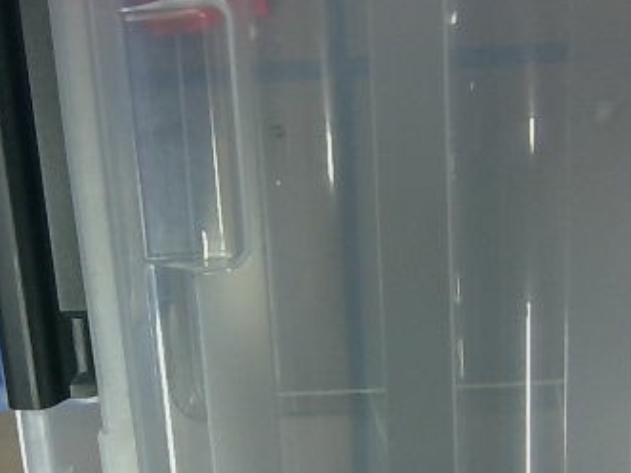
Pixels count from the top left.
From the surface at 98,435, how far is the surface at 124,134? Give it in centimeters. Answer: 10.2 cm.
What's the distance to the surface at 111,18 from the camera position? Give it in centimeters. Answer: 27.9 cm.
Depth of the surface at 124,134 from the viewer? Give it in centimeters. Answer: 28.2 cm.
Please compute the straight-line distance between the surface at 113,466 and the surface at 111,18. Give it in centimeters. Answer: 14.7 cm.
